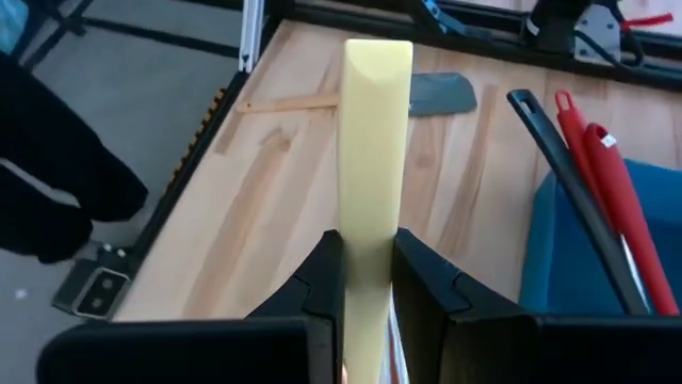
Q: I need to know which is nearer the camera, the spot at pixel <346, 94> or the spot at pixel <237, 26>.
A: The spot at pixel <346, 94>
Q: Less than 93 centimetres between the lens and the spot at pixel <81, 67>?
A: No
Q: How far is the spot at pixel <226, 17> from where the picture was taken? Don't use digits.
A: One hundred eighty-one centimetres
